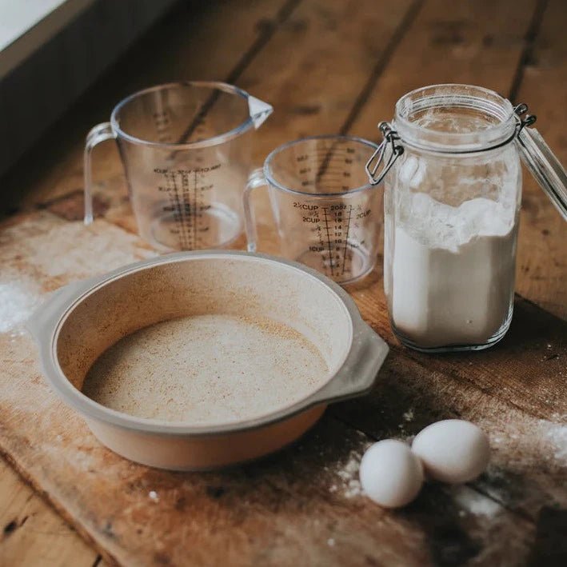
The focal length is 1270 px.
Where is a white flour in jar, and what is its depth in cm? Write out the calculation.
Location: (450, 269)
Edge pixels: (441, 345), (463, 202)
Size in the image = sqrt((463 - 441)^2 + (345 - 202)^2) = 145 px
True size: about 11.0 cm
Distance = focal length * true size / size in the image = 1270 * 11.0 / 145 = 96.3 cm
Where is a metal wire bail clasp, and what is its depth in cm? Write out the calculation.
Location: (381, 153)
Edge pixels: (373, 184), (393, 128)
Size in the image = sqrt((393 - 373)^2 + (184 - 128)^2) = 59 px
True size: about 4.5 cm
Distance = focal length * true size / size in the image = 1270 * 4.5 / 59 = 96.9 cm
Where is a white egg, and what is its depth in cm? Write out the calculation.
Location: (453, 450)
Edge pixels: (412, 445), (489, 456)
Size in the image = sqrt((489 - 412)^2 + (456 - 445)^2) = 78 px
True size: about 5.4 cm
Distance = focal length * true size / size in the image = 1270 * 5.4 / 78 = 87.9 cm
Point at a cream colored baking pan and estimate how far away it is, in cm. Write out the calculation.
Location: (204, 357)
Edge pixels: (41, 360), (386, 350)
Size in the image = sqrt((386 - 41)^2 + (360 - 350)^2) = 345 px
True size: about 26.8 cm
Distance = focal length * true size / size in the image = 1270 * 26.8 / 345 = 98.7 cm
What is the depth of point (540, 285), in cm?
110.3
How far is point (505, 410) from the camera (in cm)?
95.2
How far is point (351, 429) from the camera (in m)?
0.938
